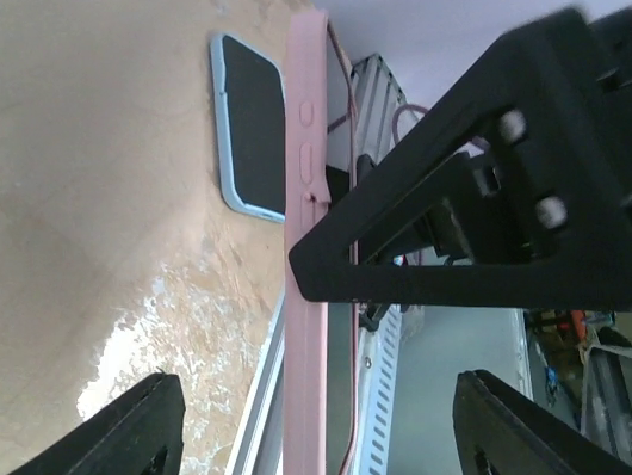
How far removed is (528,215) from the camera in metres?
0.10

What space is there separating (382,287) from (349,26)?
610 mm

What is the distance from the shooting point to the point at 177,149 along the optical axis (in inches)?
11.99

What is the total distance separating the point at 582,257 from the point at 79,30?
28.7 centimetres

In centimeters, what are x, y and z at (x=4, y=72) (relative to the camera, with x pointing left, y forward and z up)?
(15.4, 22.5, 8.1)

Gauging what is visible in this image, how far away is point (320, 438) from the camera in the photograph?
4.87 inches

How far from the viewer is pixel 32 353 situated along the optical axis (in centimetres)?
20.1

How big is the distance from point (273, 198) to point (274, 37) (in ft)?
0.63

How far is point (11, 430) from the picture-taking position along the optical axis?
0.611ft

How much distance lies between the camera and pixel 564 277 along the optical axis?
0.10m

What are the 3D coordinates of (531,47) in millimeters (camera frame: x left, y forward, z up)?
(-46, 99, 41)

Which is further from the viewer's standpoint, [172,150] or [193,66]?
[193,66]

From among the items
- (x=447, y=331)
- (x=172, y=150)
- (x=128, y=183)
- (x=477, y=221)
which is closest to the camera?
(x=477, y=221)

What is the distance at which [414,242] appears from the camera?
17.02 inches

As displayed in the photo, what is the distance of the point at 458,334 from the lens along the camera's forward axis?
0.61 meters

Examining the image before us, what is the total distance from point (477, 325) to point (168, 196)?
1.765 feet

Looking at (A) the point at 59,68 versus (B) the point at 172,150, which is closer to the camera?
(A) the point at 59,68

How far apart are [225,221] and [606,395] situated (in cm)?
24.2

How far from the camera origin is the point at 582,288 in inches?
3.77

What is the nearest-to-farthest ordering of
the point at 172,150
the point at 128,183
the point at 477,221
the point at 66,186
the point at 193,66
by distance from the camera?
the point at 477,221 → the point at 66,186 → the point at 128,183 → the point at 172,150 → the point at 193,66

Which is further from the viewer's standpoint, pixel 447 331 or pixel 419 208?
pixel 447 331

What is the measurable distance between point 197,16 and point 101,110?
5.61 inches

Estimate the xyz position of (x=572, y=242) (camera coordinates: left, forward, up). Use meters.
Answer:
(-0.053, 0.097, -0.001)
